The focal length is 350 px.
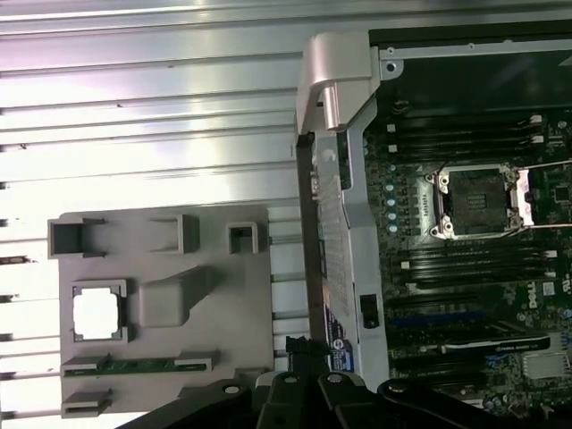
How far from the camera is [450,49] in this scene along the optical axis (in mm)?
214

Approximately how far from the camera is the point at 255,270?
368mm

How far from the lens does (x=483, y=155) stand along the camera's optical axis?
0.363 meters

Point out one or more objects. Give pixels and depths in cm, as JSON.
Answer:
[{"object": "motherboard socket", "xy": [471, 201], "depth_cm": 36.1}]

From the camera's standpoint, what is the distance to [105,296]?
1.143 feet

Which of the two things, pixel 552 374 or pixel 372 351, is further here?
pixel 552 374

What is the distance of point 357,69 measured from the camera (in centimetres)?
21.1

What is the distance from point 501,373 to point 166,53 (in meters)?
0.486

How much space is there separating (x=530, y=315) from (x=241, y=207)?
1.044ft

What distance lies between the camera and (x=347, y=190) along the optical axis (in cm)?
22.4

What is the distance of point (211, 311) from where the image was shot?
36.5 centimetres

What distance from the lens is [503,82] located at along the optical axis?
0.290m

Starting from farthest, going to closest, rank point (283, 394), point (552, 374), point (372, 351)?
point (552, 374) → point (372, 351) → point (283, 394)

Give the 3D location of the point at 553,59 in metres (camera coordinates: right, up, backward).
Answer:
(0.190, 0.113, -0.248)

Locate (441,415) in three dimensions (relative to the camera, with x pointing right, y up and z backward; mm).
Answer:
(42, -54, -95)

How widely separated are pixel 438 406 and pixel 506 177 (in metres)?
0.332

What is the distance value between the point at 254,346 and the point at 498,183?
11.91 inches

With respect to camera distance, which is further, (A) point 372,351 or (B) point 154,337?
(B) point 154,337
